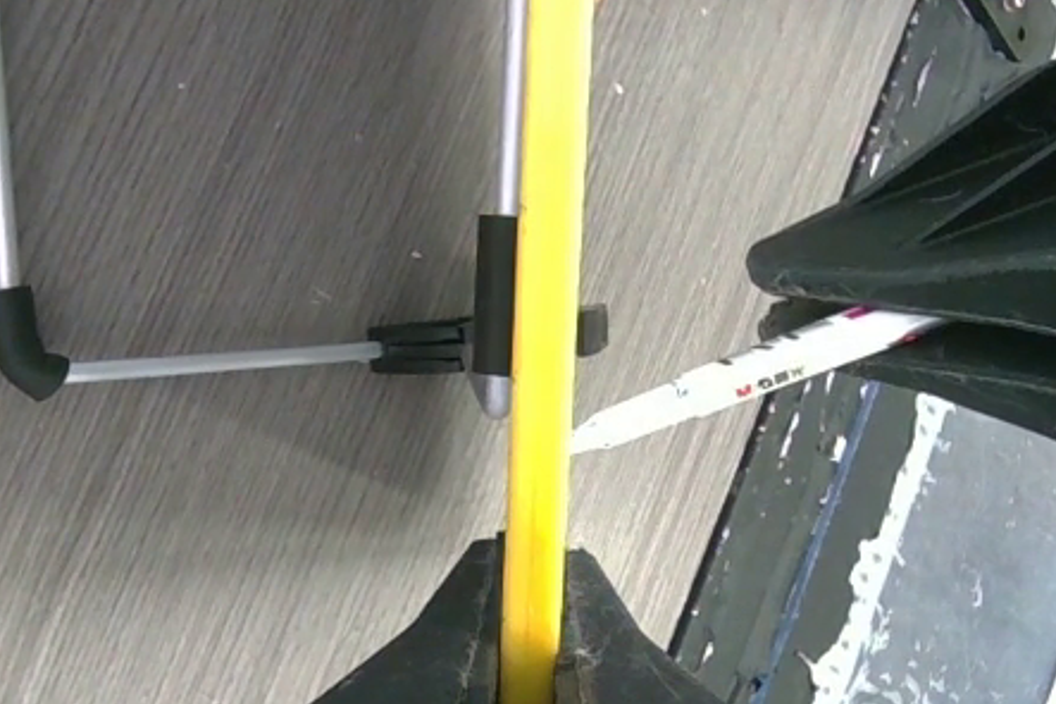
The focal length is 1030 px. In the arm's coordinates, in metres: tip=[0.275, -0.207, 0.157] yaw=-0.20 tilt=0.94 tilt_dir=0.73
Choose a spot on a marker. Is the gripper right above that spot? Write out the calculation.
Marker: at (854, 335)
Going straight down, the gripper lands at: (170, 439)
Error right in the image ≈ 0.096 m
Error up in the image ≈ 0.030 m
Image right, in the arm's axes = (cos(yaw), sin(yaw)) = (cos(-0.20), sin(-0.20)) = (0.980, -0.199)
Image up, in the arm's axes = (-sin(yaw), cos(yaw)) = (0.199, 0.980)
Move = error right × image right + error up × image up = 0.096 × (0.980, -0.199) + 0.030 × (0.199, 0.980) = (0.100, 0.010) m
Goal = tip + move = (0.275, -0.207) + (0.100, 0.010) = (0.375, -0.197) m
Length of the move = √(0.100² + 0.010²) = 0.100 m
Lined up (within 0.02 m)? 0.100 ≥ 0.02, so no
